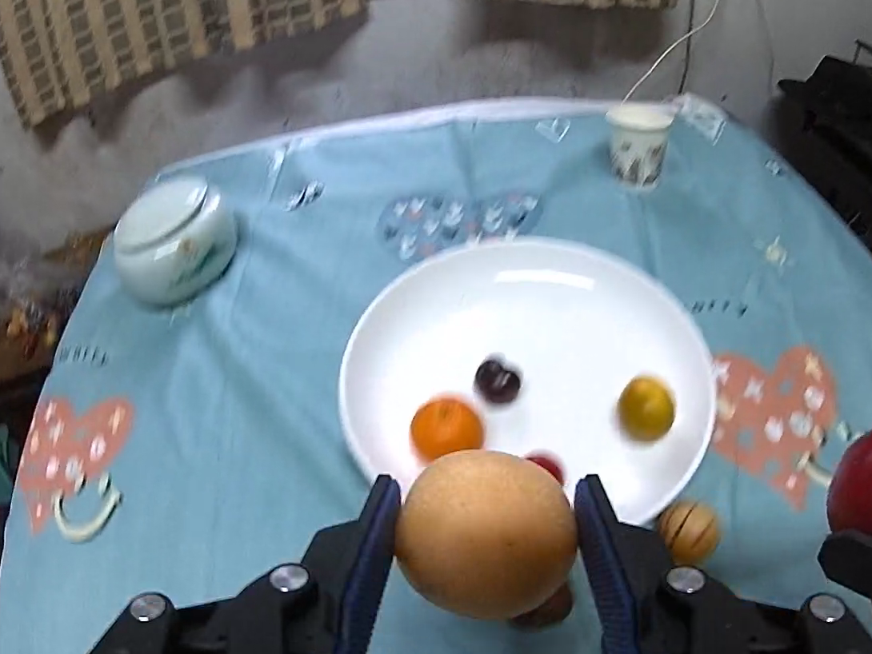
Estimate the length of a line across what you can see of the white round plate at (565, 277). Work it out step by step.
True size ≈ 25.8 cm
Edges: (345, 348), (716, 397)
Apparent size = √((716 − 345)² + (397 − 348)²) = 374 px
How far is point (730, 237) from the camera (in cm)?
44.8
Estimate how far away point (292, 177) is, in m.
0.531
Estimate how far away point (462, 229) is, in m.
0.466
